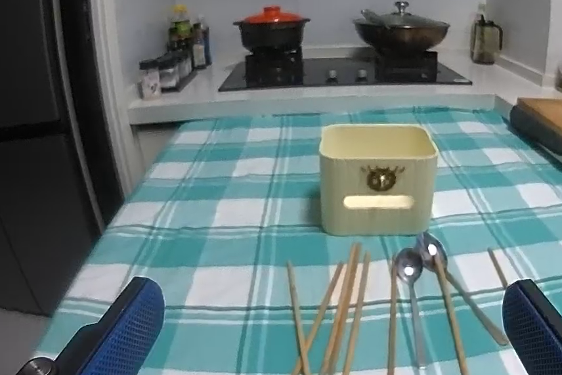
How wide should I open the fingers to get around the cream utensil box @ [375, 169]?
Around 15.5 centimeters.
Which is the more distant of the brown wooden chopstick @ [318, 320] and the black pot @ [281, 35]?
The black pot.
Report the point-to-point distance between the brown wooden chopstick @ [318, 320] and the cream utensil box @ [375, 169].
Around 20.9 centimeters.
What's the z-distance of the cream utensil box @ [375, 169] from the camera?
Around 52.8 centimeters.
